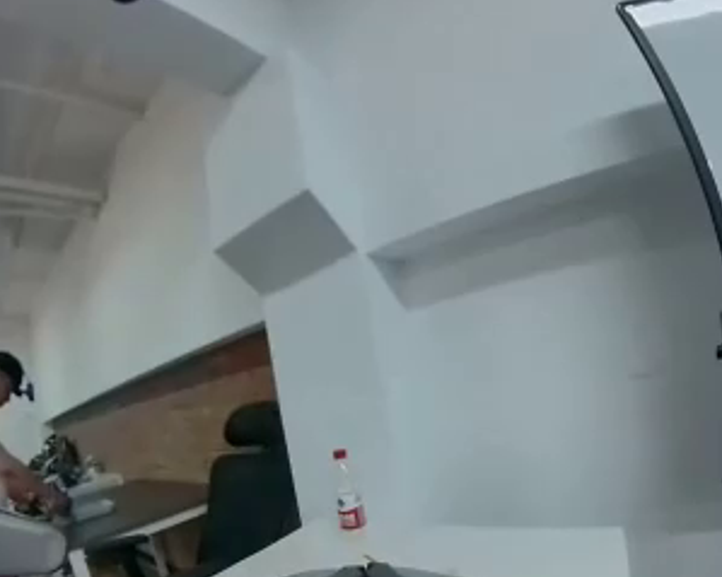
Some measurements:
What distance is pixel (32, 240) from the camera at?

318.0cm

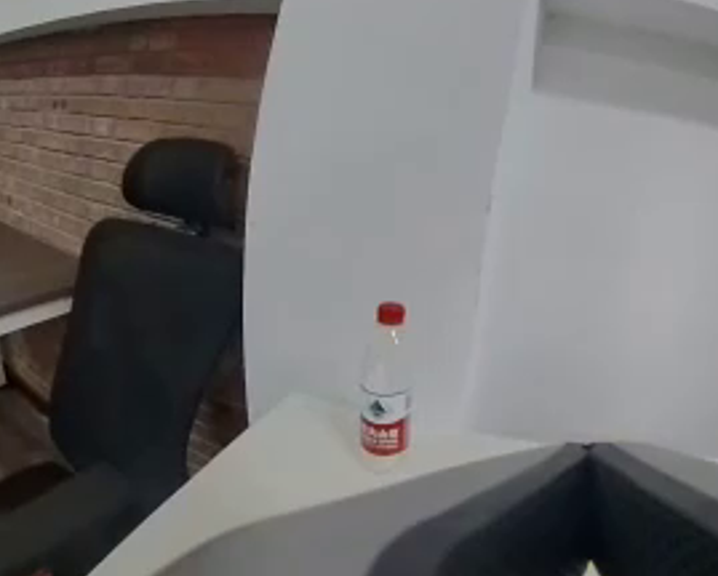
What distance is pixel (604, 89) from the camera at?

55.3cm

